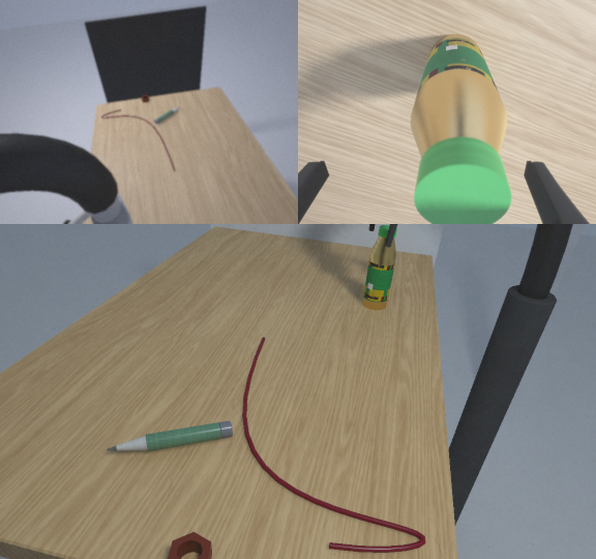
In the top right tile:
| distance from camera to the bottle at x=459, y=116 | 8 centimeters |
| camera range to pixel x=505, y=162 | 25 centimeters |
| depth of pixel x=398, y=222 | 30 centimeters |
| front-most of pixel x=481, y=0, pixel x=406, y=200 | Pixel x=481, y=0 |
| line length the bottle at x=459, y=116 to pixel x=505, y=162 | 18 centimeters |
